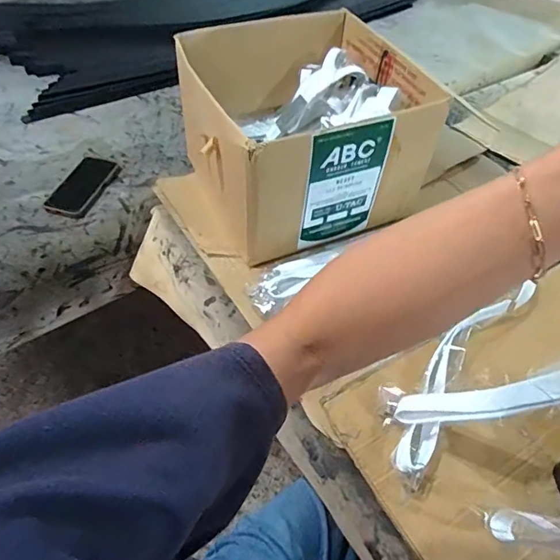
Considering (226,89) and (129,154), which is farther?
(129,154)

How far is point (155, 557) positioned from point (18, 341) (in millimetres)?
814

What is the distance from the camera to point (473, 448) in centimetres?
59.6

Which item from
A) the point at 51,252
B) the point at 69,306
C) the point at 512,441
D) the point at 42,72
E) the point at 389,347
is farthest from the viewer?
the point at 42,72

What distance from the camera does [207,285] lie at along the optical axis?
30.03 inches

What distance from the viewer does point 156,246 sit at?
0.85m

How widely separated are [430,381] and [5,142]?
0.97 metres

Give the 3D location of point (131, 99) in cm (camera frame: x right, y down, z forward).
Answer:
(-36.4, -44.1, 113.4)

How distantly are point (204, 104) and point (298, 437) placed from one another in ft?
1.66

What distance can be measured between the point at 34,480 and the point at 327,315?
16.4 cm

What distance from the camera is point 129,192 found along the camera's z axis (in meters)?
0.91

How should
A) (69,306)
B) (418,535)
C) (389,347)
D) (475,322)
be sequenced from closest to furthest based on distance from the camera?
1. (389,347)
2. (418,535)
3. (475,322)
4. (69,306)

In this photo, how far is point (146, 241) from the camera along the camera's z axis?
0.87m

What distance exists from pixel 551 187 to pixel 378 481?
1.505ft

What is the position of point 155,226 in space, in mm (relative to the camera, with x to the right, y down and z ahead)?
(-230, -99, 853)

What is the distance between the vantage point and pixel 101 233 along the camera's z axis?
2.815 feet

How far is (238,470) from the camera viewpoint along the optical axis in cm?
24.3

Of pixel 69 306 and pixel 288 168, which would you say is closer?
pixel 288 168

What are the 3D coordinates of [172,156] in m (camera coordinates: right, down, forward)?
(-0.230, -0.265, 0.993)

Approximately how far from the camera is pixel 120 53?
1.17m

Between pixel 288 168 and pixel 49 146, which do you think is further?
pixel 49 146

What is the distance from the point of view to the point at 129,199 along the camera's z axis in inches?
35.16

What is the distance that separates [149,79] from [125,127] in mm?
185
